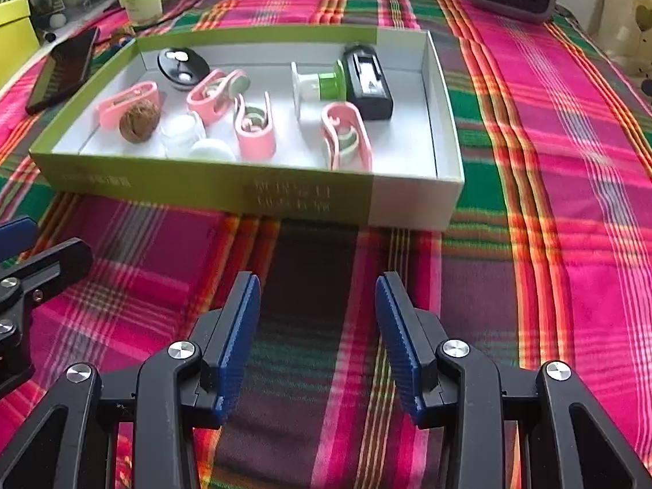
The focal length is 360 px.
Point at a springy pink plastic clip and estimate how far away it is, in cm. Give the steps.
Position in the image: (254, 128)
Opposite edges: (235, 129), (274, 125)
Span in the image = √((274 - 235)² + (129 - 125)²) = 39 px
Real span ≈ 2.1 cm
Depth = focal length × real span / span in the image = 360 × 2.1 / 39 = 19.4 cm
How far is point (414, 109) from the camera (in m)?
0.22
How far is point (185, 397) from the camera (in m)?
0.07
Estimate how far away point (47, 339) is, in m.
0.13
